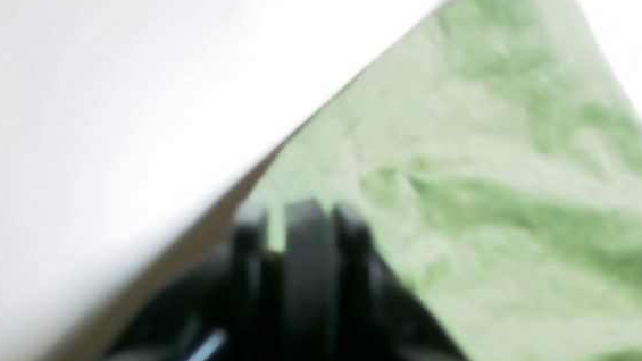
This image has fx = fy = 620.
How far is the point at x=39, y=329 from me, looking through this camera?
[1] 171 mm
[2] 389 mm
[3] 258 mm
1
The point at x=39, y=329 from the point at x=18, y=108, distance?
[1] 330 mm
[2] 721 mm
[3] 69 mm
[4] 151 mm
3
how far away is the point at x=227, y=124 from the camera in this shot
[1] 232 mm
[2] 496 mm
[3] 109 mm
1
